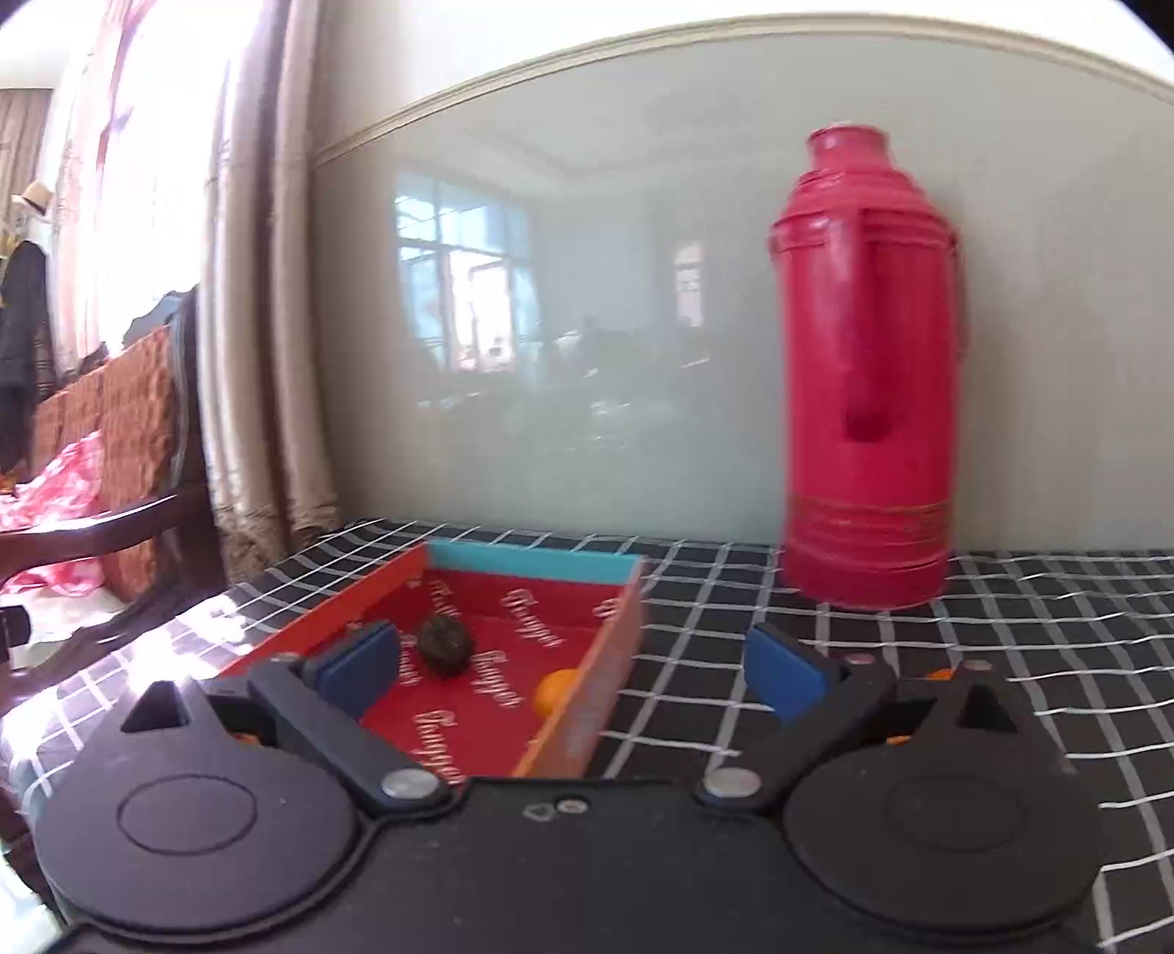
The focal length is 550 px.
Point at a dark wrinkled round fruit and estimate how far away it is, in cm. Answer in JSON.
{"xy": [442, 641], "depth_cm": 32.2}
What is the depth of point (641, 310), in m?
0.517
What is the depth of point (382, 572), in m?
0.349
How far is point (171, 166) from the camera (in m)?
0.983
